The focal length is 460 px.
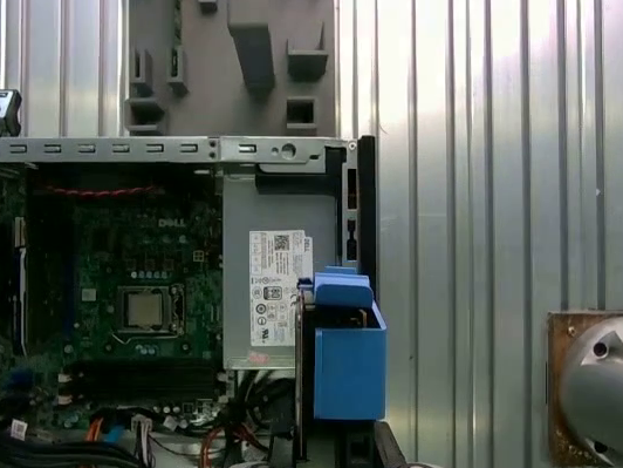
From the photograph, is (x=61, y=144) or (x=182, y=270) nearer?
(x=61, y=144)

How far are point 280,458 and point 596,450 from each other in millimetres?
443

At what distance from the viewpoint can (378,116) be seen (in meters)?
0.482

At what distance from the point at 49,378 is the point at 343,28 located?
457mm

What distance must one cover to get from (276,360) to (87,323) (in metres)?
0.236

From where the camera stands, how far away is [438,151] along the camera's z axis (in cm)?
48.2

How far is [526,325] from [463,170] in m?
0.173

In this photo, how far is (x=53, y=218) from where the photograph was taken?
16.27 inches

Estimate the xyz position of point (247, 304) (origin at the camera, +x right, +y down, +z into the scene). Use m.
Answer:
(-0.043, 0.047, 0.310)

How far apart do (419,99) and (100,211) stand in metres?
0.341

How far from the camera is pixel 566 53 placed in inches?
19.42

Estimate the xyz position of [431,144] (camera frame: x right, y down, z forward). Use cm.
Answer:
(12.4, -9.2, 48.3)

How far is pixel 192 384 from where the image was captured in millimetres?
439

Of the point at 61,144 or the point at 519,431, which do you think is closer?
the point at 61,144

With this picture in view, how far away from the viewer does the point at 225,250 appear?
31.2 centimetres

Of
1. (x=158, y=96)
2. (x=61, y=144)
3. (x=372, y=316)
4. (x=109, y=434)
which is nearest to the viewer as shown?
(x=372, y=316)

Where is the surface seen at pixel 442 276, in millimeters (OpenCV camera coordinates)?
(134, 43, 476)

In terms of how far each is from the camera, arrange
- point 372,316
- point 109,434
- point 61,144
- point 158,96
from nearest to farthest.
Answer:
1. point 372,316
2. point 61,144
3. point 109,434
4. point 158,96

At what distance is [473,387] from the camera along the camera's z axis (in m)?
0.472

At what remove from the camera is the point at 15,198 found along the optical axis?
44.5cm

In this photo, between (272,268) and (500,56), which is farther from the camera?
(500,56)

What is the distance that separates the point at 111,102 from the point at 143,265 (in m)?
0.170

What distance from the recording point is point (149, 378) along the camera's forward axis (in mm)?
438
